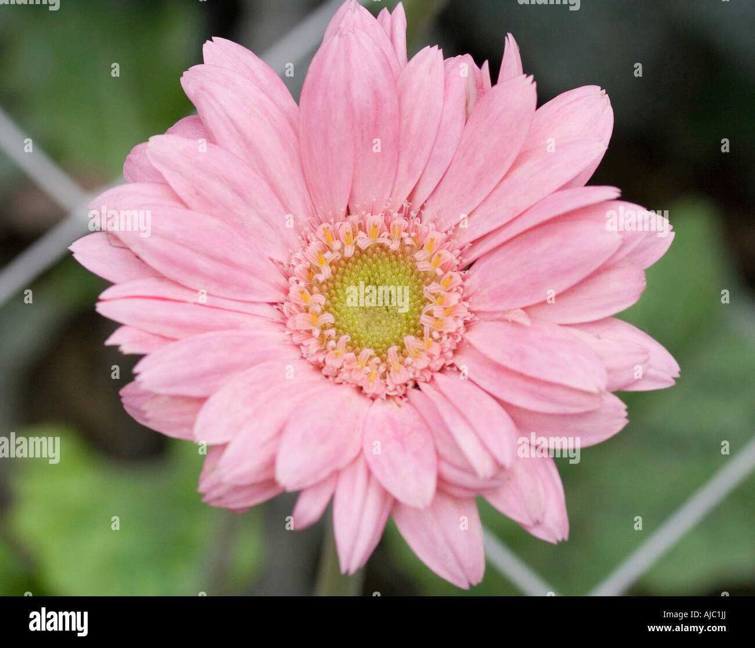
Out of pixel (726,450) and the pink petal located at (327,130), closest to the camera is the pink petal located at (327,130).
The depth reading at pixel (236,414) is one hundred sixty-nine millimetres.
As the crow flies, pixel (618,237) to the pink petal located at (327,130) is fifty-one millimetres.
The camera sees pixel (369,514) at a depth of one hundred sixty-six millimetres.
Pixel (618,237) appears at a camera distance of one hundred sixty-nine millimetres.
